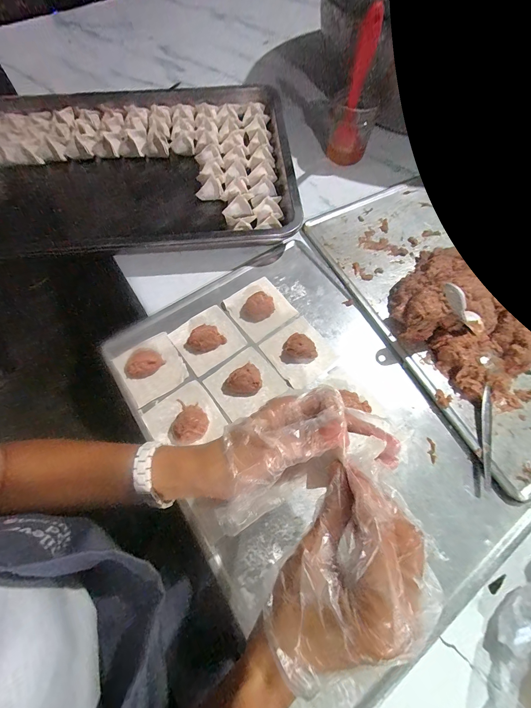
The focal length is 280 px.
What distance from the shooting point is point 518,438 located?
1.082 ft

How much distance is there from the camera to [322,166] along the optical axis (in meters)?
0.51

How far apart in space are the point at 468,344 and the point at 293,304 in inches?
8.74

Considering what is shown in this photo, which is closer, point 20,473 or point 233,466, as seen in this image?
point 233,466

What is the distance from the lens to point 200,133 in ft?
1.65

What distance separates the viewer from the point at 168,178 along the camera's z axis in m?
0.53

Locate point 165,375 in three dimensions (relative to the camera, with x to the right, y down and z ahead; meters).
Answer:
(-0.128, 0.028, 0.362)

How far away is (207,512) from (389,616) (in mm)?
206

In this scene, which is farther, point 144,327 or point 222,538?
point 144,327

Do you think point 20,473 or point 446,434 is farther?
point 446,434

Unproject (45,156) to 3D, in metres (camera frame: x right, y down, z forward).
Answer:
(-0.402, -0.361, 0.509)

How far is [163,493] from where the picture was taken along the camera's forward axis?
9.08 inches

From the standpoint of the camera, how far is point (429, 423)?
339 mm

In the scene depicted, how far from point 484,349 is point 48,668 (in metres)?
0.47

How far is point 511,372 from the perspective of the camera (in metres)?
0.35

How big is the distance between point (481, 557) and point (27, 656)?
372 millimetres

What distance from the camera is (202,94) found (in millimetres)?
517

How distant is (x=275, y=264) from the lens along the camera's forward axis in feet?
1.41

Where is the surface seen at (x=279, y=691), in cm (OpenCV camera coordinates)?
(0.8, 18.5, 15.7)

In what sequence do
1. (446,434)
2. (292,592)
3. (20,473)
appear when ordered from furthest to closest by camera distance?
(446,434) → (20,473) → (292,592)

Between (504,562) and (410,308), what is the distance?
0.28 metres

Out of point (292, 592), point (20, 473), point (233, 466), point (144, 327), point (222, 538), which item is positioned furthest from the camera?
point (144, 327)

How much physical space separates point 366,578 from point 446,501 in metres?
0.22
